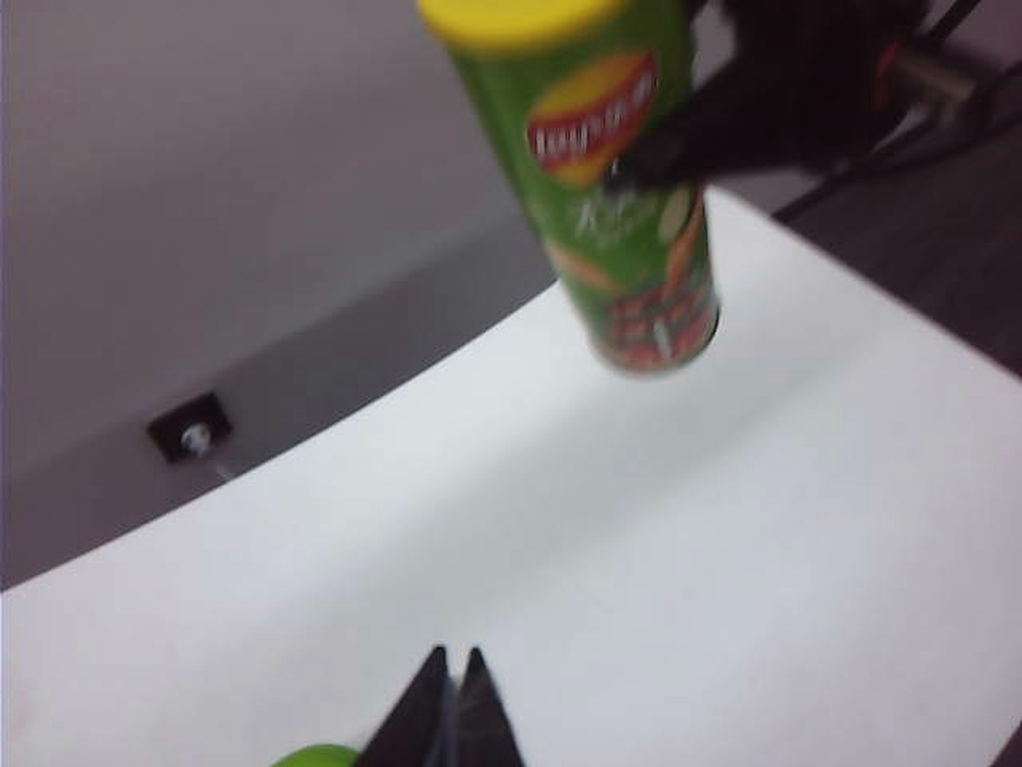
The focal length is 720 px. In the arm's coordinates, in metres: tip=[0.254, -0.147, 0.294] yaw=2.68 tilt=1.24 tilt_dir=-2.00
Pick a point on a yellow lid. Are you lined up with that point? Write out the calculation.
Yellow lid: pixel (473, 24)
Going straight down, the gripper lands: below the picture
Error right in the picture ≈ -0.006 m
Error up in the picture ≈ 0.162 m
Picture right, in the arm's axes = (cos(yaw), sin(yaw)) = (cos(2.68), sin(2.68)) = (-0.895, 0.445)
Picture up, in the arm's axes = (-sin(yaw), cos(yaw)) = (-0.445, -0.895)
Move = error right × picture right + error up × picture up = -0.006 × (-0.895, 0.445) + 0.162 × (-0.445, -0.895) = (-0.067, -0.148) m
New position = tip + move = (0.254, -0.147) + (-0.067, -0.148) = (0.187, -0.295) m
Distance to move = √((-0.067)² + (-0.148)²) = 0.162 m
Lined up (within 0.02 m)? 0.162 ≥ 0.02, so no
